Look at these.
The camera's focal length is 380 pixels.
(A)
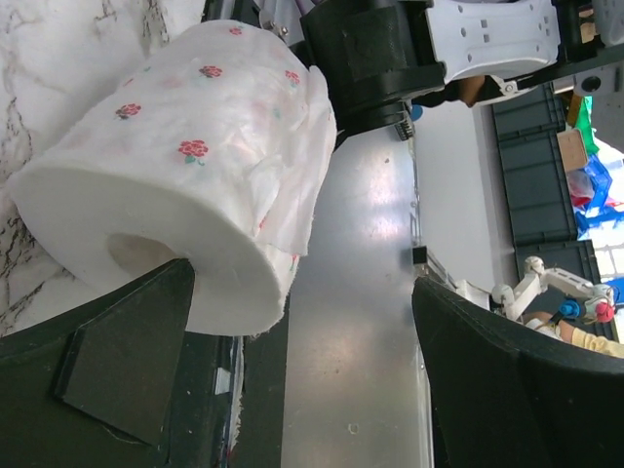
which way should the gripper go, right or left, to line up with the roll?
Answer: left
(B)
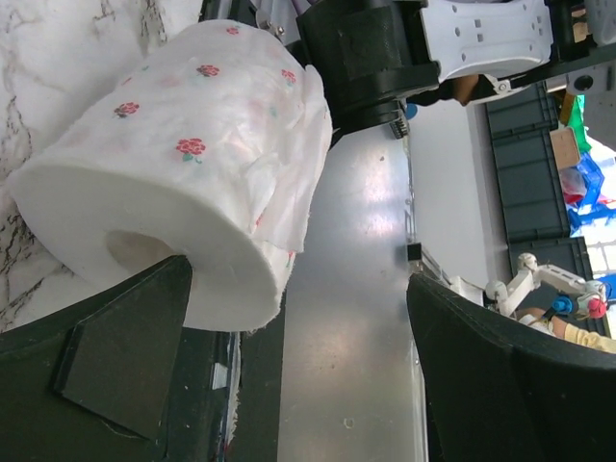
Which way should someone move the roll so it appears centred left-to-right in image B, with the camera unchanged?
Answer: right
